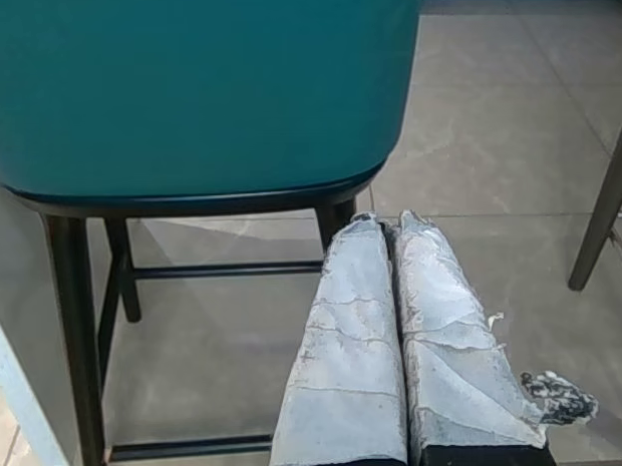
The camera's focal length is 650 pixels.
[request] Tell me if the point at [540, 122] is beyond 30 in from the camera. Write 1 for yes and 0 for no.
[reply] 1
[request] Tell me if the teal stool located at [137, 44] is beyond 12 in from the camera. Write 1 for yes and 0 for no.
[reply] 1
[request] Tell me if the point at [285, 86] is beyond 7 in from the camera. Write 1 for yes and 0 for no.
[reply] 1
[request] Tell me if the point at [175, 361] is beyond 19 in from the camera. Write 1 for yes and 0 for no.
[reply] 1
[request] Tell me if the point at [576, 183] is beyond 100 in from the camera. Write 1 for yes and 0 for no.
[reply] 0
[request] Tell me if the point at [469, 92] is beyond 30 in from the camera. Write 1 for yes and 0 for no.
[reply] 1
